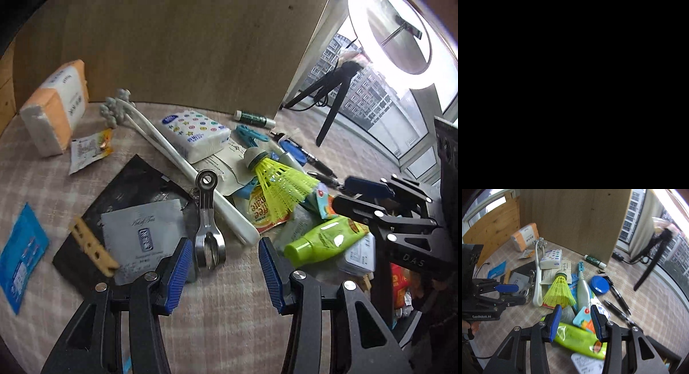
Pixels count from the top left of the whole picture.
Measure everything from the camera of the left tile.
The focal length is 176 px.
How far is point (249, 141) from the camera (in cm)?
23.6
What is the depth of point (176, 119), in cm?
18.2
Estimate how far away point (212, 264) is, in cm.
14.0
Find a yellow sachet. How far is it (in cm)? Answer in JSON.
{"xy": [262, 211], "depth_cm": 19.0}
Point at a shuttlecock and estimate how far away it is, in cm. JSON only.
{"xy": [274, 184], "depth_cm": 16.4}
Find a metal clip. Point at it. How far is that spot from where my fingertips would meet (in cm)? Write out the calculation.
Where the fingertips would meet: at (225, 241), depth: about 13.1 cm
Metal clip: at (207, 221), depth: about 14.4 cm
Ahead = object depth - fingertip depth = 14.4 - 13.1 = 1.3 cm
Right of the fingertips: about -1.5 cm
Down from the fingertips: about -1.3 cm
Straight-line distance = sqrt(ahead^2 + right^2 + down^2) = sqrt(1.3^2 + (-1.5)^2 + (-1.3)^2) = 2.4 cm
